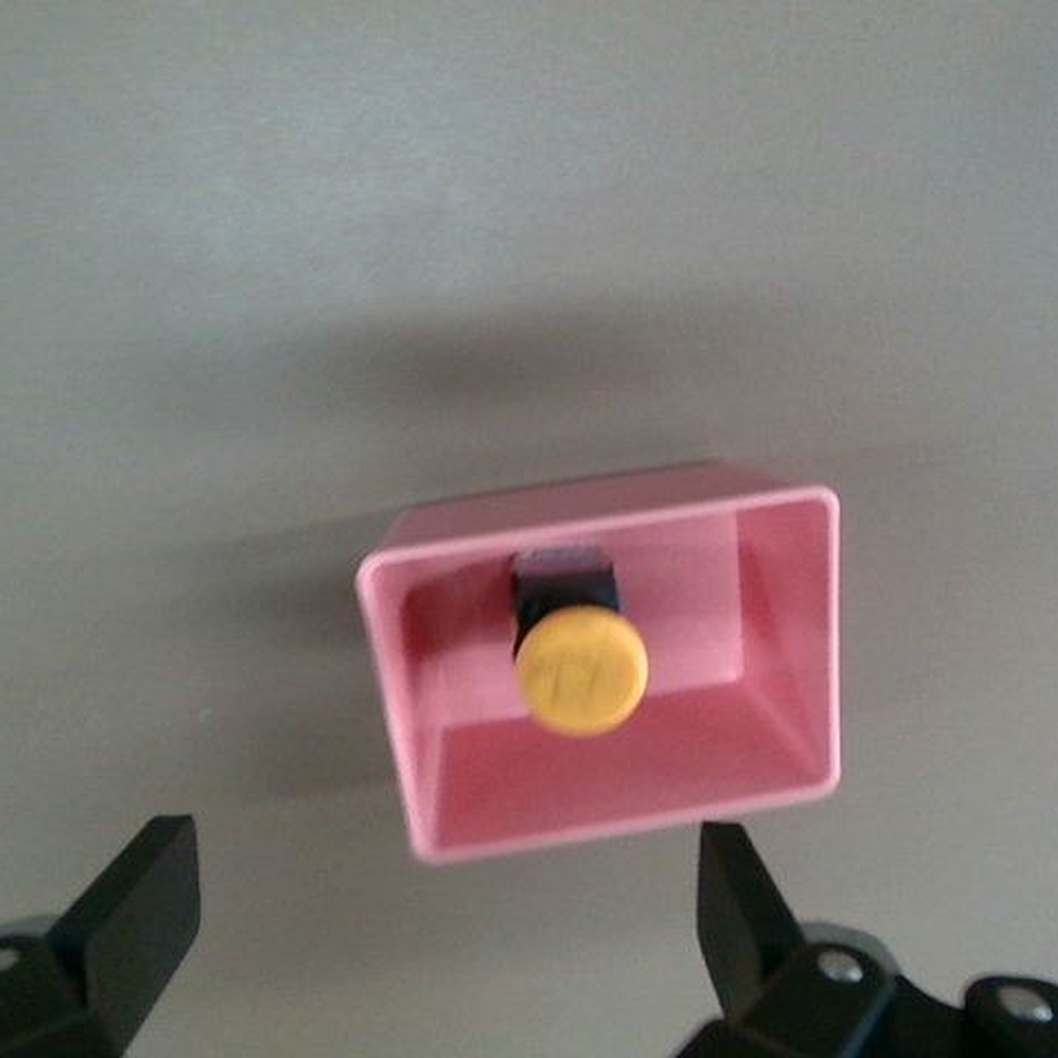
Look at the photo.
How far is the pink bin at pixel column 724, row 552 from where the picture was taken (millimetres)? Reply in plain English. It's roughly 329 millimeters from the lens.
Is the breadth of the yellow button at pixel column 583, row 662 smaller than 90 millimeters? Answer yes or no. Yes
